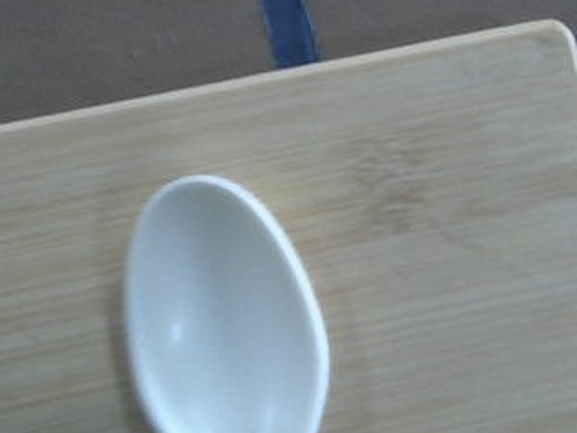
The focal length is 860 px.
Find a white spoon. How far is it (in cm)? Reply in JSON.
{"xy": [228, 345], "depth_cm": 15.5}
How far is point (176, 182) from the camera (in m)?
0.160
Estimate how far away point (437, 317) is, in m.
0.167
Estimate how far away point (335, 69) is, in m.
0.173
